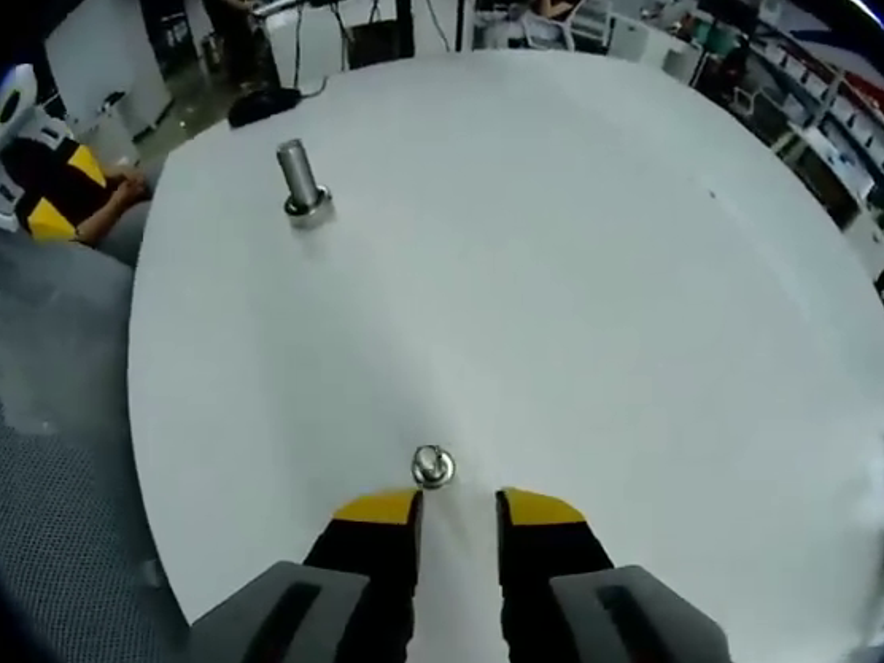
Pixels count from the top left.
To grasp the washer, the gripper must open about 0.9 in.
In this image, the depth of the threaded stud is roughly 7.6 in.
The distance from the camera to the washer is 6.1 in.
